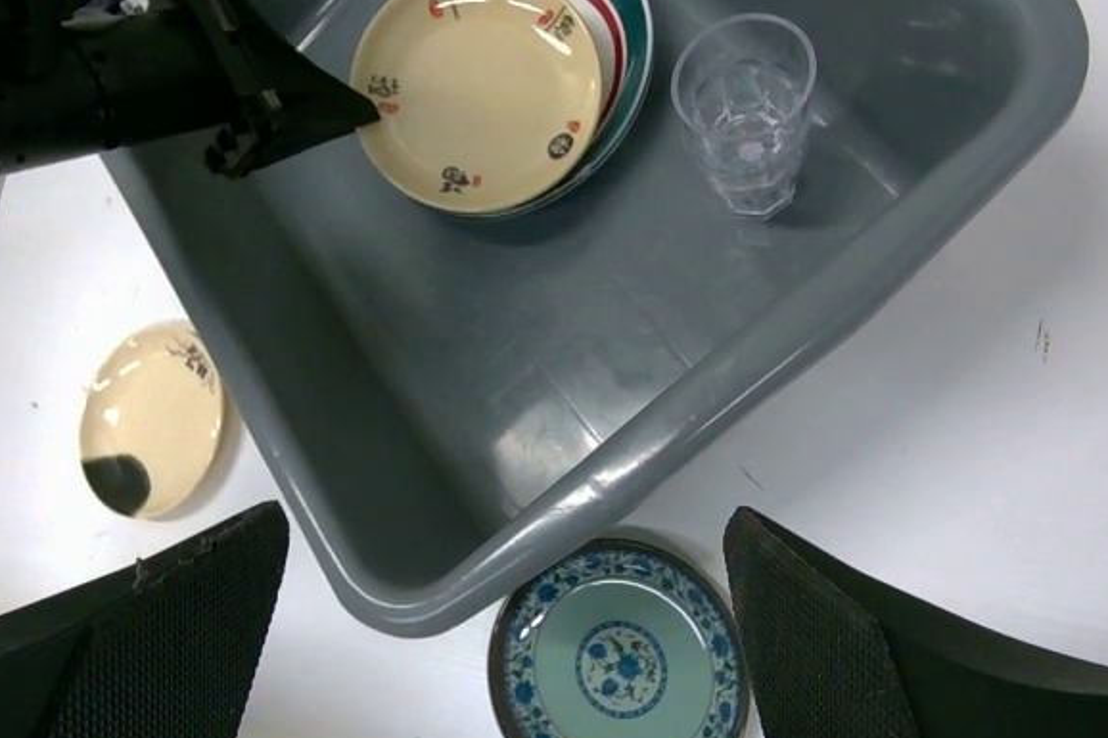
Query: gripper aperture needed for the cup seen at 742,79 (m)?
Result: 0.065 m
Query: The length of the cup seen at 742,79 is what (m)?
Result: 0.093 m
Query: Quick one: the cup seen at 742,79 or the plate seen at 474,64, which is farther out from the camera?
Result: the plate
